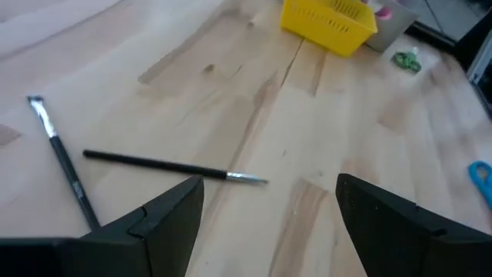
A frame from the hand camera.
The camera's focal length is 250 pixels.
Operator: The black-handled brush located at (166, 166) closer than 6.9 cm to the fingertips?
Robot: No.
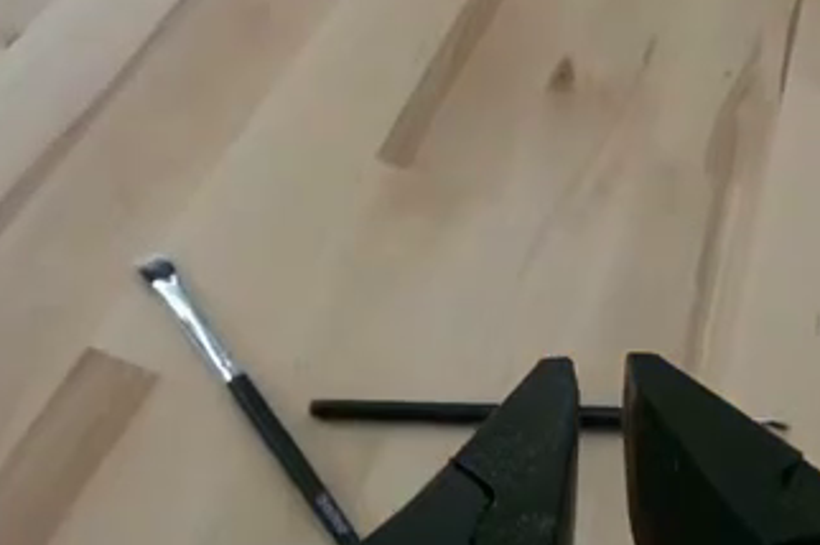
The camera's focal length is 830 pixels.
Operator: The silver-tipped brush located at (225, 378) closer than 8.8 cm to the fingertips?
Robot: No.
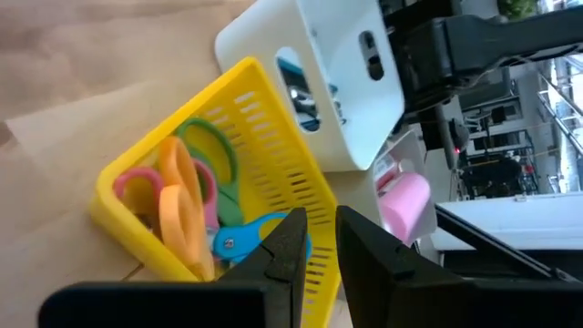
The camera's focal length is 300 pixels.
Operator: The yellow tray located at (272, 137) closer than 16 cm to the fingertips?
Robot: Yes.
